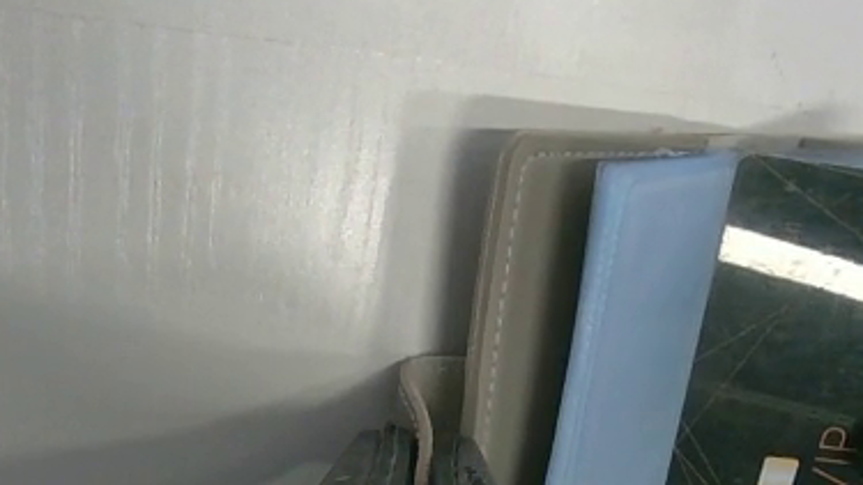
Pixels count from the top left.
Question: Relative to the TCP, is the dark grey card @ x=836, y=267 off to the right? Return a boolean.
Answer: true

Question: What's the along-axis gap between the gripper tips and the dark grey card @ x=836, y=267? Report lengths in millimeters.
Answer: roughly 59 mm

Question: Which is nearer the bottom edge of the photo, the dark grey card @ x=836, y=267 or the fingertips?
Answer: the fingertips

